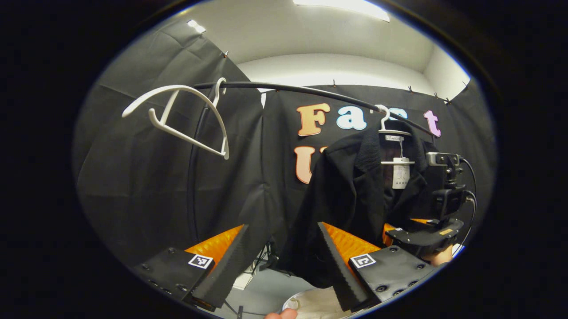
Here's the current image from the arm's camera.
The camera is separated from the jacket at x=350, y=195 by 32 centimeters.
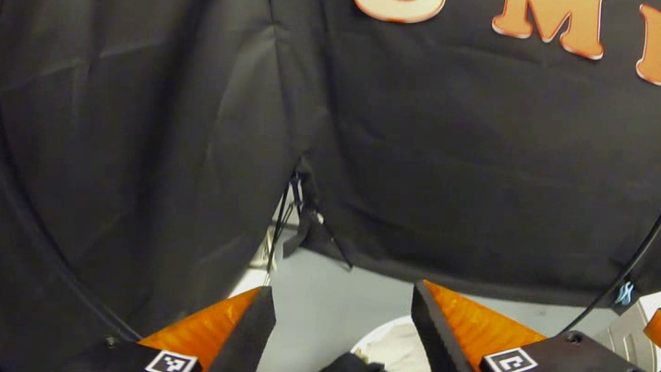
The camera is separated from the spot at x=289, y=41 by 85 centimeters.
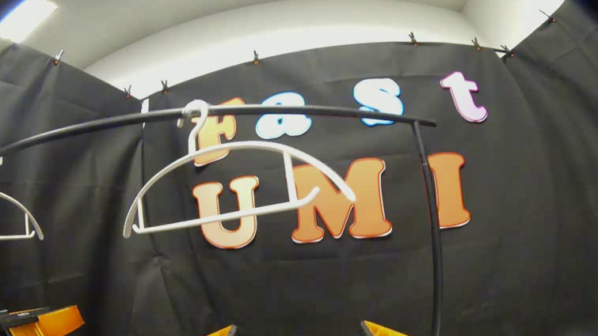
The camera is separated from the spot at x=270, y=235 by 94 centimeters.
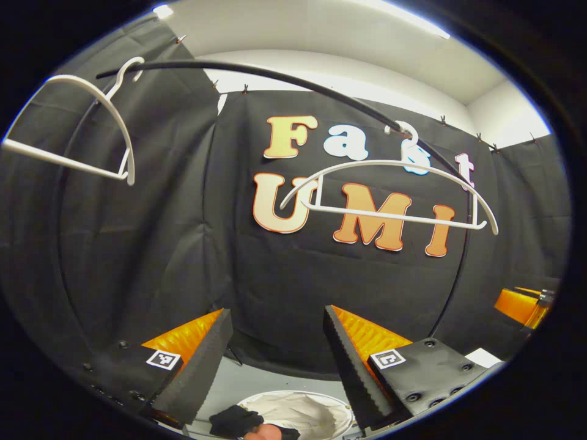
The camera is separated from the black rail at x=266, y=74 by 20 centimeters.
